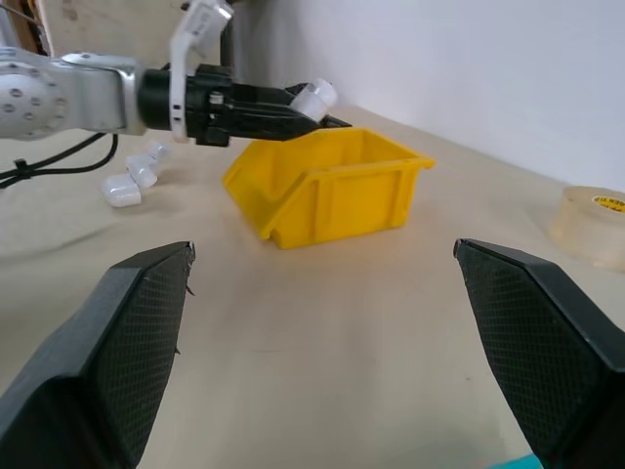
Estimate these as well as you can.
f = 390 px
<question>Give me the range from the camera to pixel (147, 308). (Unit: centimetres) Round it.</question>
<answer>7cm.</answer>
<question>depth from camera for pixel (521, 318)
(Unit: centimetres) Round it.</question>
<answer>7cm.</answer>
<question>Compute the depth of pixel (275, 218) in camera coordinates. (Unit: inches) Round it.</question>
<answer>14in.</answer>
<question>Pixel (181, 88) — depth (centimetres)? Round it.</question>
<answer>28cm.</answer>
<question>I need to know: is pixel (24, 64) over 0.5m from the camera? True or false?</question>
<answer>False.</answer>
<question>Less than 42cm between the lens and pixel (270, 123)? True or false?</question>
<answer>True.</answer>
